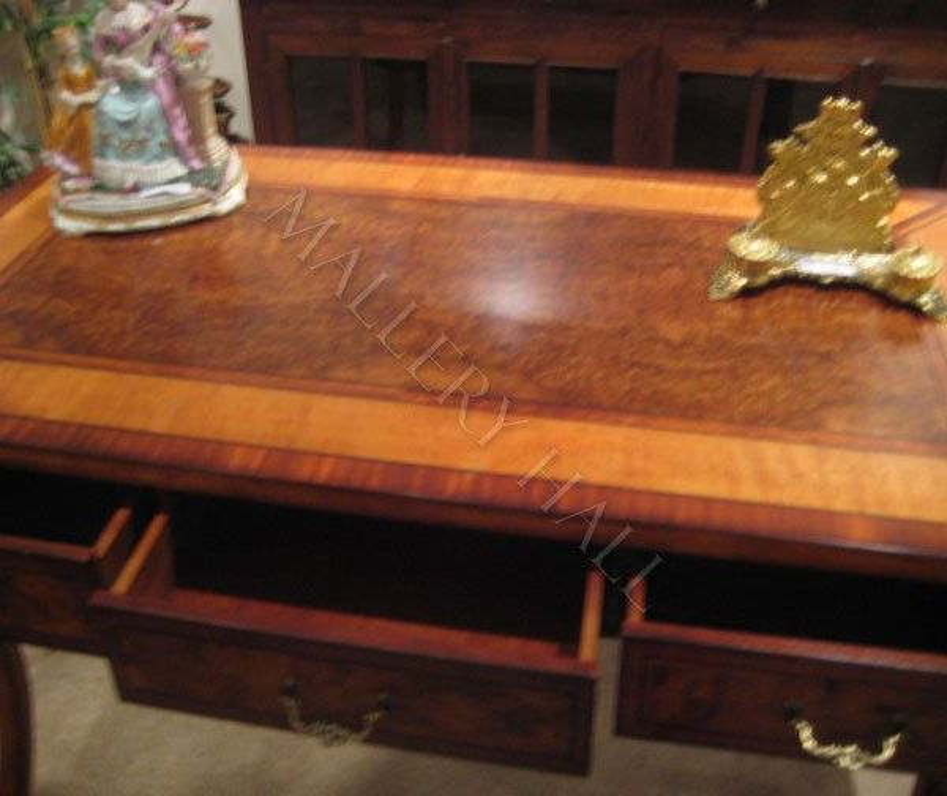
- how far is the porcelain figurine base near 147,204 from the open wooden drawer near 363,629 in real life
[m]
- 0.652 m
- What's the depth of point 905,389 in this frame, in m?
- 1.723 m
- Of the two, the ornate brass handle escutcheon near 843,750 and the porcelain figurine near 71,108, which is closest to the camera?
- the ornate brass handle escutcheon
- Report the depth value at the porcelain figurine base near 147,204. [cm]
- 201.9 cm
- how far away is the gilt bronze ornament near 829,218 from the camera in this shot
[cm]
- 189.1 cm
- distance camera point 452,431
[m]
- 1.664 m
